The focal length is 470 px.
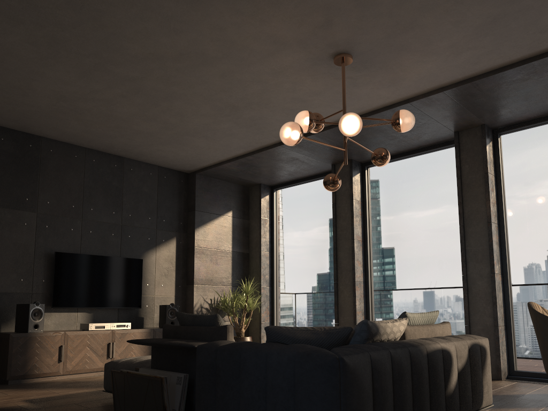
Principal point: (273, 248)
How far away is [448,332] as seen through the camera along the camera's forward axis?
372 cm

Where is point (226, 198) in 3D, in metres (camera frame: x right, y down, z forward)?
(-0.82, -0.87, 8.12)

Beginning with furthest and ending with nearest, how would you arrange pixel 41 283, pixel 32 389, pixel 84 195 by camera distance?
1. pixel 84 195
2. pixel 41 283
3. pixel 32 389

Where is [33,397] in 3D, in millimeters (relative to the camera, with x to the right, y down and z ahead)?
(-2233, 1379, 4388)

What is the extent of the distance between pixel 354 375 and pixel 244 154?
512 cm

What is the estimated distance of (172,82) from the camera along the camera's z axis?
4.73 meters

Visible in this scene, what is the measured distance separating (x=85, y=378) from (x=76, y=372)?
157 millimetres

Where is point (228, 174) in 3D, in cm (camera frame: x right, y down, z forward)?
(-75, -122, 772)

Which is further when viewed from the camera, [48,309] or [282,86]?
[48,309]

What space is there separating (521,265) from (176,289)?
4.85 meters

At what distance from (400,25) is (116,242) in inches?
187

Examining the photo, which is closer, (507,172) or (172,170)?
(507,172)

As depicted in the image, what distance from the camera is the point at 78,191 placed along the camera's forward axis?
21.2ft

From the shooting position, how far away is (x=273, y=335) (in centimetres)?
274

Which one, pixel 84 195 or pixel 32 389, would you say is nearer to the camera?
pixel 32 389

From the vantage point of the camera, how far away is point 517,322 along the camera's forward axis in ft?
18.1

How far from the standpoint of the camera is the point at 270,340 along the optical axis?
2782 mm

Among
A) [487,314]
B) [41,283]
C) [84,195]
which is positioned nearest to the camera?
[487,314]

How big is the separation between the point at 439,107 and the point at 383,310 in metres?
2.88

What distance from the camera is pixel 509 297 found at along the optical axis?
5558 mm

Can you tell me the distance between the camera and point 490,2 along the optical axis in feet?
11.5

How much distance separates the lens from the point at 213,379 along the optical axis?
9.25 ft

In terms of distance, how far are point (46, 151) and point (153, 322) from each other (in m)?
2.80
